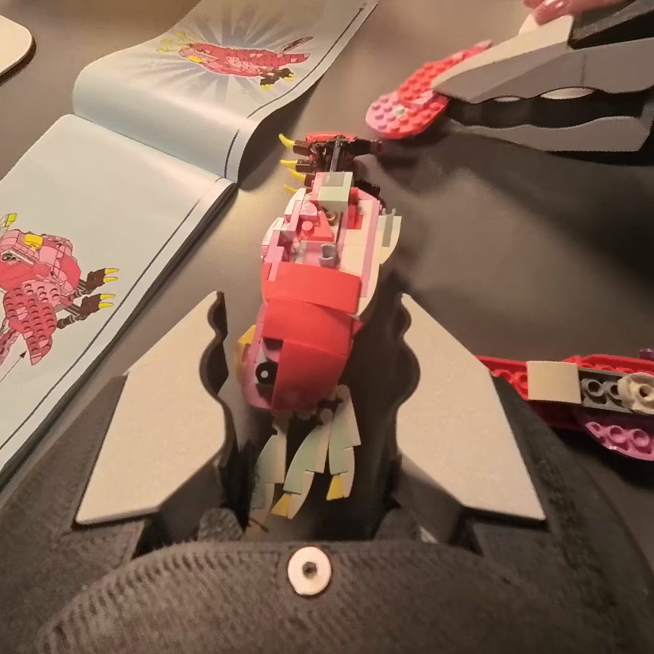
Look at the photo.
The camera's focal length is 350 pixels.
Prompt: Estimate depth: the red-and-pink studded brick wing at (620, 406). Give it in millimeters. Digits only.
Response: 142

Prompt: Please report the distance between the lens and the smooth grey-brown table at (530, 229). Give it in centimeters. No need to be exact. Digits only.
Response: 18

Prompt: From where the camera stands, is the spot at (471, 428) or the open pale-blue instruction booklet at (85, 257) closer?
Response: spot at (471, 428)

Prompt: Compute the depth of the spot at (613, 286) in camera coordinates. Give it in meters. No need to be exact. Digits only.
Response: 0.17

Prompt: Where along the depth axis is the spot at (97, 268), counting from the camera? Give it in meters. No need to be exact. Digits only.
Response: 0.18

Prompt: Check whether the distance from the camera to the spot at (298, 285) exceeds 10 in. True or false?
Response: False

